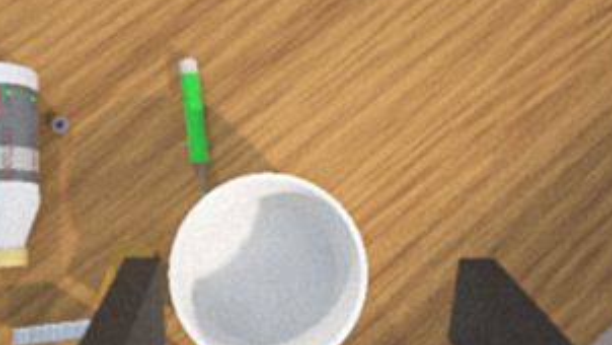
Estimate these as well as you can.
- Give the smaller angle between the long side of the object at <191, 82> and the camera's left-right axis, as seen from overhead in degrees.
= 82
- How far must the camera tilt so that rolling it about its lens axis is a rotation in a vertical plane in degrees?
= 78
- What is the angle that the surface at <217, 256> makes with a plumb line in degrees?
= 90
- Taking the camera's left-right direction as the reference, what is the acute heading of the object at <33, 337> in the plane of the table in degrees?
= 7
